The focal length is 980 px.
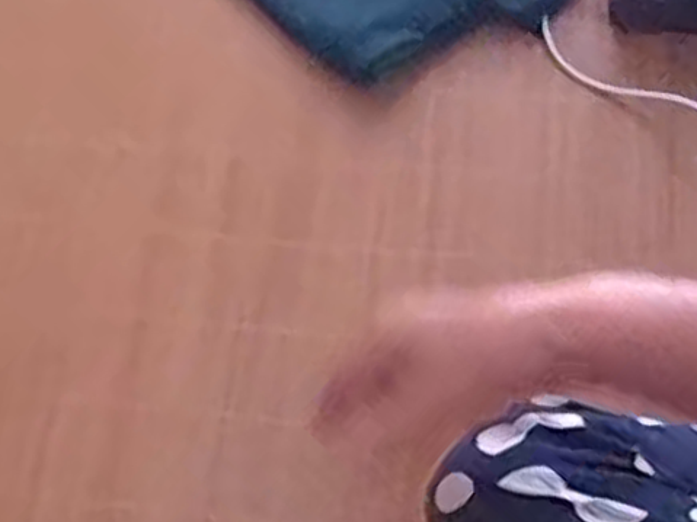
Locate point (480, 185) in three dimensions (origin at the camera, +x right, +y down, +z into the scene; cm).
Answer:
(8.9, -5.2, 66.2)

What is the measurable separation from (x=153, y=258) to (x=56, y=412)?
0.115m

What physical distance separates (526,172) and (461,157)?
1.74 inches

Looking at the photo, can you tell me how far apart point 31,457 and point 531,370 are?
341mm

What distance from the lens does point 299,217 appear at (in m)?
0.652

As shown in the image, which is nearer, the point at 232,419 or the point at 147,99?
the point at 232,419

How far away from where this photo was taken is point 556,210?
65.8cm

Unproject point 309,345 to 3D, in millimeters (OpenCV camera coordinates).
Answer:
(-25, 52, 626)

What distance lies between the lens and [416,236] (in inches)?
25.37

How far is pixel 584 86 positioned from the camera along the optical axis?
2.228ft

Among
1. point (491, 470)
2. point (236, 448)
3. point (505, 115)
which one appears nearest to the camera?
point (491, 470)

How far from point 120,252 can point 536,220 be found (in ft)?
0.912

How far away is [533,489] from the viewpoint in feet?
1.618

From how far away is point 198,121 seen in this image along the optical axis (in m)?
0.682

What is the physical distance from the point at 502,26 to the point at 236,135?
0.202 metres

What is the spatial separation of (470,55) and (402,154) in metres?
0.088

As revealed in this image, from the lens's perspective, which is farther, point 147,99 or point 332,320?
point 147,99

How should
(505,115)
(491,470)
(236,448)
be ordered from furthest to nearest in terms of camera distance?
(505,115) > (236,448) > (491,470)

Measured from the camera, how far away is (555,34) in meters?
0.684

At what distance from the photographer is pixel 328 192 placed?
0.654 metres

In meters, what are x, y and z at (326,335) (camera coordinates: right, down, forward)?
(-0.014, 0.046, 0.626)

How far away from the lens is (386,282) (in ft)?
2.069

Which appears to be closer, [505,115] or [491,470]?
[491,470]
